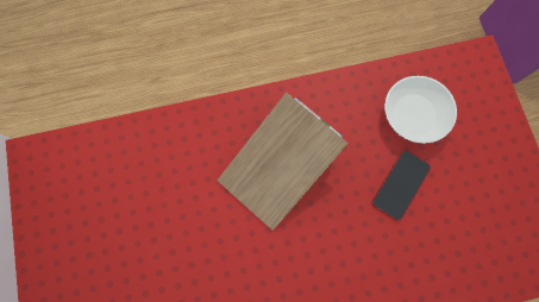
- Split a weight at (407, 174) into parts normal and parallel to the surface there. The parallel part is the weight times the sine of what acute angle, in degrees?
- 0 deg
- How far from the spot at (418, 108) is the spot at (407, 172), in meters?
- 0.16 m
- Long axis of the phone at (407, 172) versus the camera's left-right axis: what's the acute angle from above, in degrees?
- 57 deg
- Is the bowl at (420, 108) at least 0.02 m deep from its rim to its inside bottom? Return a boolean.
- true
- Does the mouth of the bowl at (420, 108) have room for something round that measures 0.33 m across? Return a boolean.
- false
